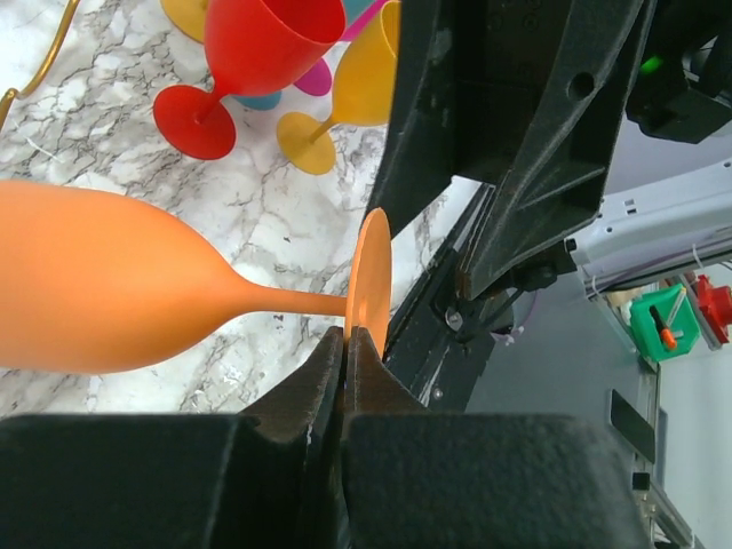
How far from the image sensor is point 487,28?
18.3cm

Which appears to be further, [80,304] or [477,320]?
[477,320]

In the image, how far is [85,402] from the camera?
288 mm

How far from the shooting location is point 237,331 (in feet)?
1.219

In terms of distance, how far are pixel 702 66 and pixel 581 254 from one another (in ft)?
0.903

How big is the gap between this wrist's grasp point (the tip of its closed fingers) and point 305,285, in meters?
0.289

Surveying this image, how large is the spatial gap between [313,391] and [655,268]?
2.779 ft

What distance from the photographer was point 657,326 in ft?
3.044

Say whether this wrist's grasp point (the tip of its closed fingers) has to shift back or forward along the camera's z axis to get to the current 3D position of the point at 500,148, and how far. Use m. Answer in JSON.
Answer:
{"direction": "forward", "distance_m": 0.062}

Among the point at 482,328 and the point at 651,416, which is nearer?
the point at 482,328

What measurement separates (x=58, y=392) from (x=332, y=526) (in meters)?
0.284

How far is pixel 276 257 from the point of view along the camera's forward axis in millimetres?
418

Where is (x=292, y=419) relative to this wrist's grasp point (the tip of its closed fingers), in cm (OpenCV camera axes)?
(-0.6, 0.4, -7.4)

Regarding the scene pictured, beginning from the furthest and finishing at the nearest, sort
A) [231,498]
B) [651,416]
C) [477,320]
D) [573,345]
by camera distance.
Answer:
[651,416]
[573,345]
[477,320]
[231,498]

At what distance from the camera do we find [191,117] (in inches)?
15.79

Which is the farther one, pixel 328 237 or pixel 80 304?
pixel 328 237

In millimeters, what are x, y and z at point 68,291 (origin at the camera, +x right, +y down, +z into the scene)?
(-92, 3, 135)

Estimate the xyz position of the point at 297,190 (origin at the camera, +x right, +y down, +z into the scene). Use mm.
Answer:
(-74, -92, 461)

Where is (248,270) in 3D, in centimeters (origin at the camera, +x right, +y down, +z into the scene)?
(-10.7, -0.9, 39.6)

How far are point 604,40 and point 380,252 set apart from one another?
0.104 meters

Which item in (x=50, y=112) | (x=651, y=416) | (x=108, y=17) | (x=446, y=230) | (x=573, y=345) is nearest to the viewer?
(x=50, y=112)

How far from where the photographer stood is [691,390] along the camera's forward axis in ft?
8.009

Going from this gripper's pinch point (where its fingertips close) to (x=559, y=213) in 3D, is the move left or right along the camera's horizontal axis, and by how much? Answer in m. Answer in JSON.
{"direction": "right", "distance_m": 0.089}

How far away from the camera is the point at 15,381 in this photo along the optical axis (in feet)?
0.883

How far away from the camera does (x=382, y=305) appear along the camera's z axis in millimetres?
193

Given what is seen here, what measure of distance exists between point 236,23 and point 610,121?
234 millimetres

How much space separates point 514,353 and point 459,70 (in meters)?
0.494
